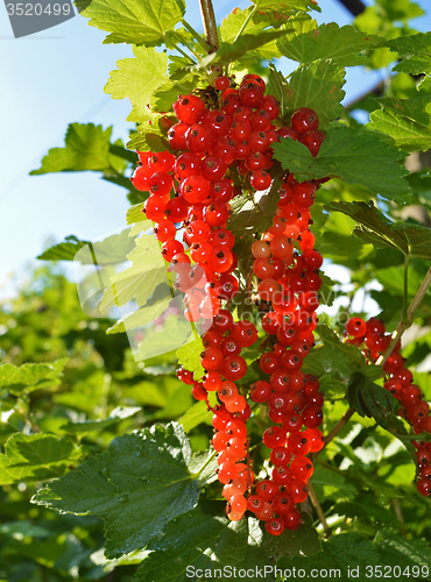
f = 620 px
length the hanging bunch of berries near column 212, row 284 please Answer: 6.2 in
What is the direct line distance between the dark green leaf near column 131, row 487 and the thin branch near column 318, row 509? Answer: 3.1 in
